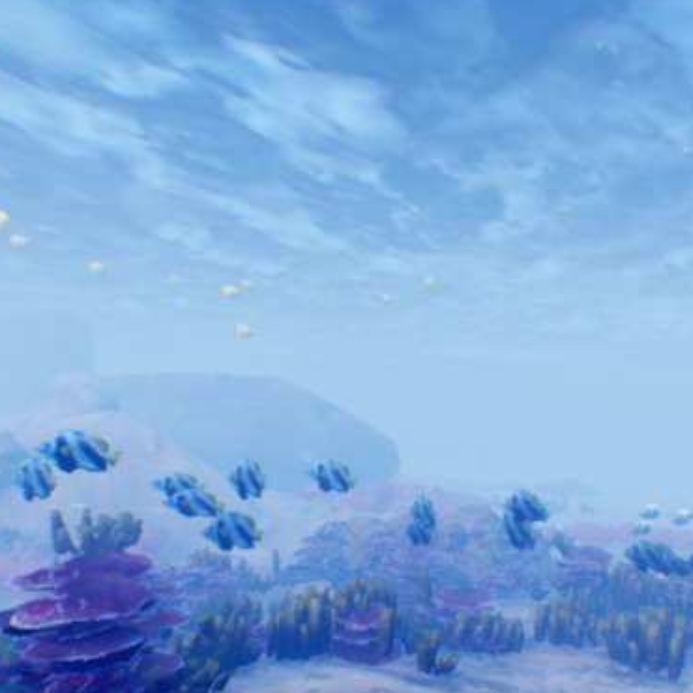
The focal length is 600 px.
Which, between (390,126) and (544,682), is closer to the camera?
(544,682)

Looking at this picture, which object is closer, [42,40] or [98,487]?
[42,40]

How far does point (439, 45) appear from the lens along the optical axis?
15228 mm

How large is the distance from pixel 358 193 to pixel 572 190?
802cm

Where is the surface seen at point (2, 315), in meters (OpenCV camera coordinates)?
(-26.32, -1.85, 51.95)

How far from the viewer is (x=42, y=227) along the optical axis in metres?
30.2

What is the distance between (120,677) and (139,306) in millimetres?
43392

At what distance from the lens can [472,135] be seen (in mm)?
19129

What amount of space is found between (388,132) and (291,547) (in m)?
12.8

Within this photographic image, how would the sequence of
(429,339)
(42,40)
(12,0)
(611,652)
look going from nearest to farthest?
(611,652)
(12,0)
(42,40)
(429,339)

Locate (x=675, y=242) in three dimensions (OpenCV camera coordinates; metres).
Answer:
(15.33, -4.76, 26.87)

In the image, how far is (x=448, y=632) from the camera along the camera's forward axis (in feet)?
28.9

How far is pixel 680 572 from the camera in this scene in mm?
8399

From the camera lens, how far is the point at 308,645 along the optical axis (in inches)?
284

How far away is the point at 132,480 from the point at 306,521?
5.30m

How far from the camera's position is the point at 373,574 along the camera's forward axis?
1226 cm

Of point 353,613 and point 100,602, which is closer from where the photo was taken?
point 100,602

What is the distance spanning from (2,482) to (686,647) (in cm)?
1767

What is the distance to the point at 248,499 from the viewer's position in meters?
19.5

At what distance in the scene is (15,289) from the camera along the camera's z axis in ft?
140

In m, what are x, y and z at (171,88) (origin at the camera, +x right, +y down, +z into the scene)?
(-4.51, -6.74, 18.14)

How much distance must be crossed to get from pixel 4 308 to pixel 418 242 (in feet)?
113

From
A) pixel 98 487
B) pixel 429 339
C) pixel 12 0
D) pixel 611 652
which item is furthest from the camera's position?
pixel 429 339
